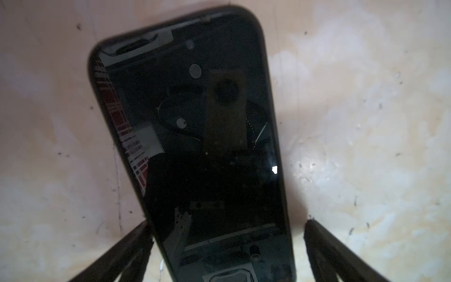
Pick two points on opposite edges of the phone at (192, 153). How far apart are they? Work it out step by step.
Physical size: about 8.4 cm
Edge pixels: (124, 164), (277, 140)
Size in pixels = sqrt((277 - 124)^2 + (164 - 140)^2) = 155 px
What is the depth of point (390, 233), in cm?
10.2
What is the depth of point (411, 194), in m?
0.10
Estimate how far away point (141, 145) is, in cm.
8.4
